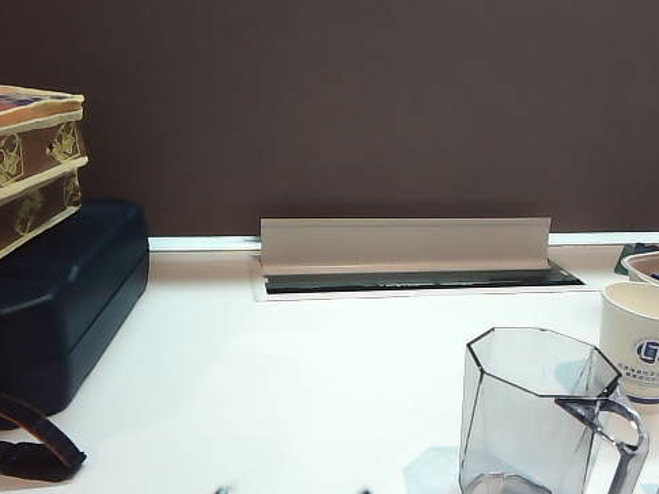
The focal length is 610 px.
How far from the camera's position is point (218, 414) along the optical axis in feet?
1.456

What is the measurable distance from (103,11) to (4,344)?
0.386 m

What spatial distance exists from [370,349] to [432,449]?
0.143m

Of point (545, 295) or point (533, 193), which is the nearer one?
point (545, 295)

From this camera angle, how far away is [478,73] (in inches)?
28.58

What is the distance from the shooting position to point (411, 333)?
576 millimetres

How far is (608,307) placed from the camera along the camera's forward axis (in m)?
0.462

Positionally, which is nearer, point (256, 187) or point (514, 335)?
point (514, 335)

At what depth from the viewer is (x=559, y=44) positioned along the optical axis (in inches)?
28.75

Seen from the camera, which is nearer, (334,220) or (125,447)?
(125,447)

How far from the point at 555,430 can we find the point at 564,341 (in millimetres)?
73

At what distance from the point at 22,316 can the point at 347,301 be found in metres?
0.319

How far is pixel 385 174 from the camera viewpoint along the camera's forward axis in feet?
2.460

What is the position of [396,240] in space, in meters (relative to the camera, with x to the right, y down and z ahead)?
(0.081, -0.007, 0.744)

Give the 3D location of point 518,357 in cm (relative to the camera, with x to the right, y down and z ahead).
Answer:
(11.4, 6.7, 36.6)

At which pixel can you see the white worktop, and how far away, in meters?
(317, 388), 0.480 meters

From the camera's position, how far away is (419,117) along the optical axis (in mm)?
732

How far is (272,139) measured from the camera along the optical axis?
28.03 inches
